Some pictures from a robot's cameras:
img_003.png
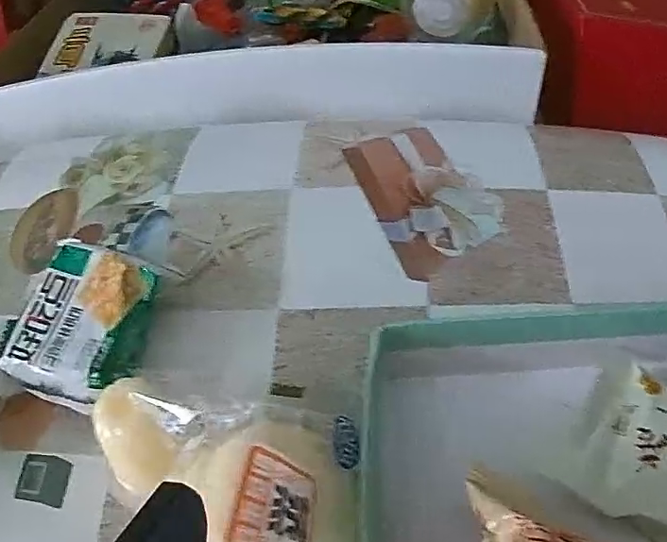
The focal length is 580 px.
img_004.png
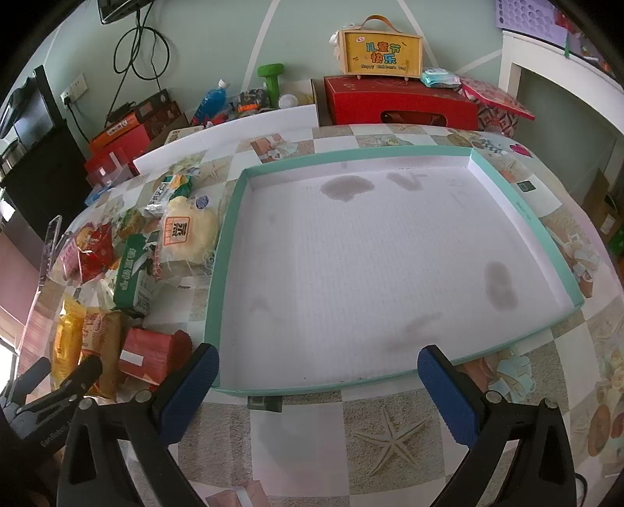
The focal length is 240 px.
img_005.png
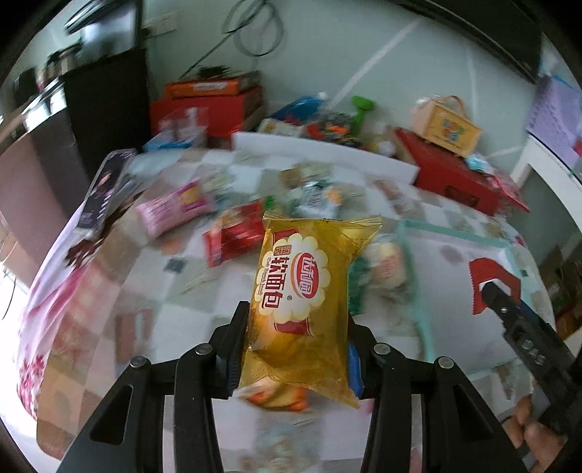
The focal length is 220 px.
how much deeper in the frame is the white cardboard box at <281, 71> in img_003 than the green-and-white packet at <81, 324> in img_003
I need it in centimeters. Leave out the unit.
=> 11.3
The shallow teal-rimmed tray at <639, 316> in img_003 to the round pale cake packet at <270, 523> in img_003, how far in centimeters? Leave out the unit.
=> 14.6
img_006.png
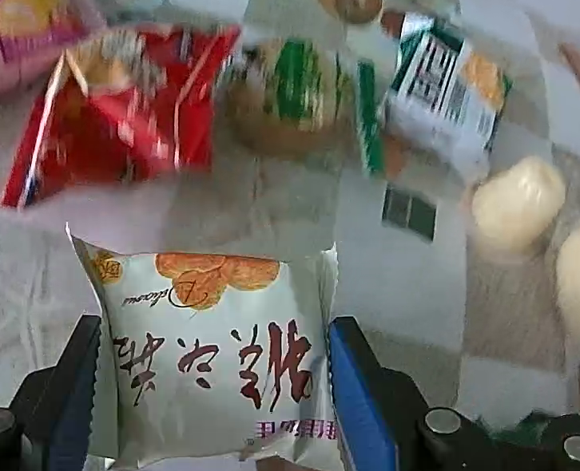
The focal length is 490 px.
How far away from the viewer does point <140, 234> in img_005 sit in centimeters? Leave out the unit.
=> 25.5
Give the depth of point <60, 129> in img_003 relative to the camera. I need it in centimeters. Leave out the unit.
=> 35.0
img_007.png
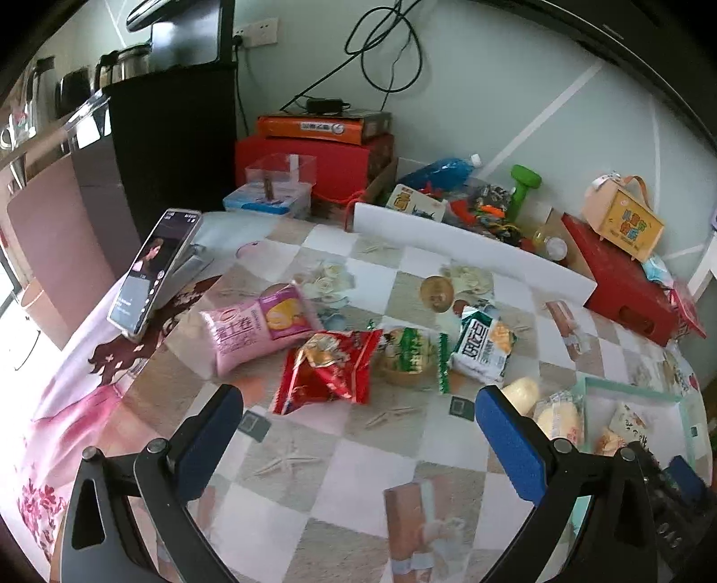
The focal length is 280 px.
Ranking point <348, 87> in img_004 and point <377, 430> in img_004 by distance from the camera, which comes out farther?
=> point <348, 87> in img_004
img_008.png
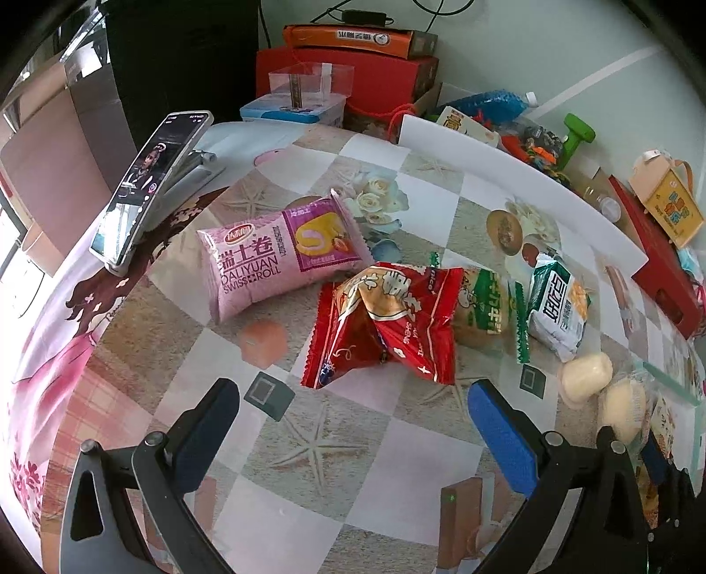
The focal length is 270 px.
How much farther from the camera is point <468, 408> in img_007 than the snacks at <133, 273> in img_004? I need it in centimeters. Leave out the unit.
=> 5.1
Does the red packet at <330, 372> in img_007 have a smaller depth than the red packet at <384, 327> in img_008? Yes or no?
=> No
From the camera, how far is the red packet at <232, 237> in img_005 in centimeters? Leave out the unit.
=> 23.2
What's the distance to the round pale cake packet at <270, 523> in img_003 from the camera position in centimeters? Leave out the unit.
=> 13.8
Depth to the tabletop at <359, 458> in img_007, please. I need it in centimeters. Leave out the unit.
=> 18.2
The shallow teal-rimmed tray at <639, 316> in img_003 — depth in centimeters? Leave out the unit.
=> 19.0
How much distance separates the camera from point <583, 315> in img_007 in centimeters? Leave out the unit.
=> 30.0
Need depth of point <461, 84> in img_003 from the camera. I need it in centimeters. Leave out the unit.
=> 32.0
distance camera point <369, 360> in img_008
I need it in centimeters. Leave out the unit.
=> 13.6
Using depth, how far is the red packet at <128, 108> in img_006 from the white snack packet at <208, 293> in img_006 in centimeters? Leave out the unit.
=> 5.7
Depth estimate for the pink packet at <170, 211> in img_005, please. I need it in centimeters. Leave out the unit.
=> 25.8
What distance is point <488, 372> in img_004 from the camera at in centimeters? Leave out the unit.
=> 12.5
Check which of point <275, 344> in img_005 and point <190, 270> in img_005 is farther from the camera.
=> point <190, 270> in img_005
